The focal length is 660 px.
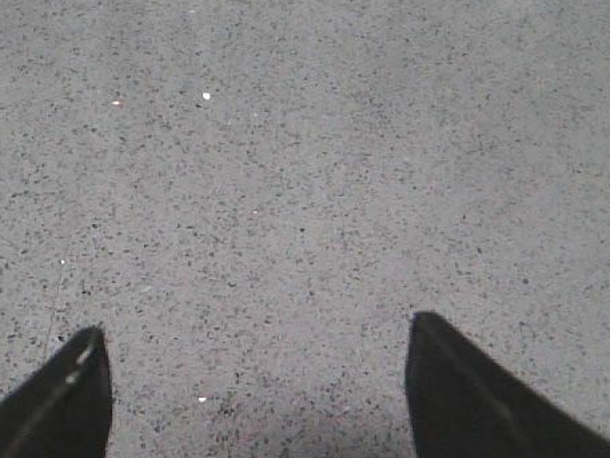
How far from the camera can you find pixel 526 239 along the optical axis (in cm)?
36.9

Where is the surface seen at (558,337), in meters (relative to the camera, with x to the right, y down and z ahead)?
(0.125, 0.053, 0.342)

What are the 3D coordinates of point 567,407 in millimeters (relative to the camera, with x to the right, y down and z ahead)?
(121, 83, 325)

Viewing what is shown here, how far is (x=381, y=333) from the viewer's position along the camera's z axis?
1.074 feet

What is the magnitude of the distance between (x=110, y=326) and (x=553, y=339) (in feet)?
0.709

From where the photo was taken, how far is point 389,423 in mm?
306

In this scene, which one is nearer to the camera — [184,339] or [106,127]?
[184,339]

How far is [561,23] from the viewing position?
1.531 ft

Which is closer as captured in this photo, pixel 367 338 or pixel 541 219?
pixel 367 338

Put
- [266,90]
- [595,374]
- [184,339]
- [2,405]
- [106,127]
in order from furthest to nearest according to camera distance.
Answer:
1. [266,90]
2. [106,127]
3. [595,374]
4. [184,339]
5. [2,405]

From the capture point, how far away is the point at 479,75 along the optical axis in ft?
1.404

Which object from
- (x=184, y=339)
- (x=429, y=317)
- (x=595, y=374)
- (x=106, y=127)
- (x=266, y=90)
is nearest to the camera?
(x=429, y=317)

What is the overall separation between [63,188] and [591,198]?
0.966 ft

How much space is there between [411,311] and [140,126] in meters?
0.179

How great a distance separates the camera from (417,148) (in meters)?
0.389

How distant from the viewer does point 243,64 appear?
0.402 meters

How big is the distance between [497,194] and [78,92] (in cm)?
24.7

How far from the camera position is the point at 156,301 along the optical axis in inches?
12.44

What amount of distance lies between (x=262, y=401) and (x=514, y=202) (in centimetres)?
18.3

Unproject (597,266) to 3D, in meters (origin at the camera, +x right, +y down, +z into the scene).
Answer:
(0.155, 0.019, 0.368)

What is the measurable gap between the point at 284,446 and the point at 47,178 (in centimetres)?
18.1

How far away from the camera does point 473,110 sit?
412mm

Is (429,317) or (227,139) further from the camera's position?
(227,139)
